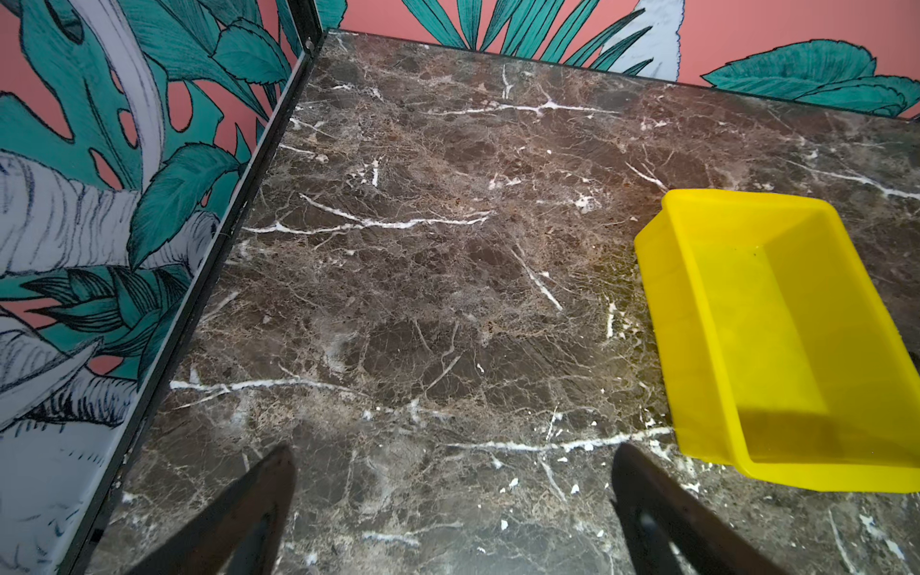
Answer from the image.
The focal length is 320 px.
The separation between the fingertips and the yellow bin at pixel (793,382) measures 0.421 meters.
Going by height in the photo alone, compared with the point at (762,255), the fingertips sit lower.
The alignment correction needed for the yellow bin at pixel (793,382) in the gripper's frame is 0.348 meters to the right and 0.147 meters down.
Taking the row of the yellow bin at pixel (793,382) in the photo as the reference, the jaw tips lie below it.
